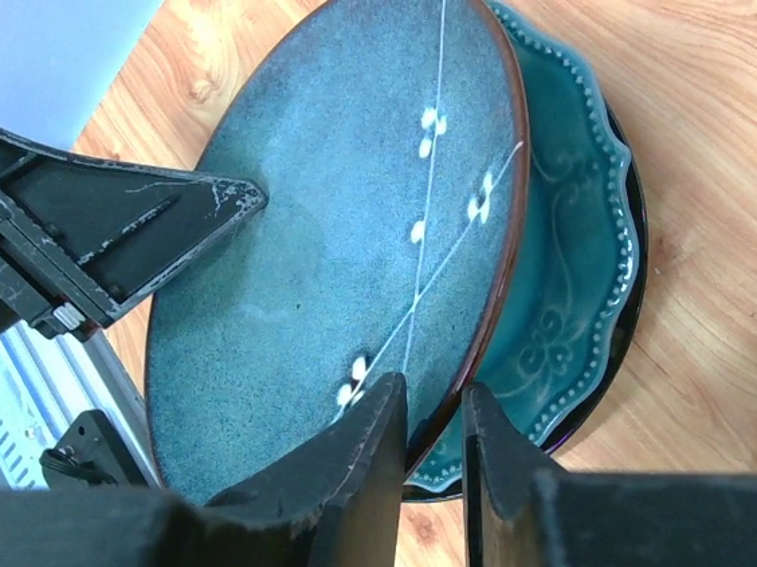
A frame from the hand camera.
Should the camera pan left to bring the blue patterned bowl @ (576,262) to the centre of the shot?
Answer: no
Which image half, left or right, should the arm drop a lid in so it is on the other side from the blue patterned bowl @ (576,262)?
Answer: left
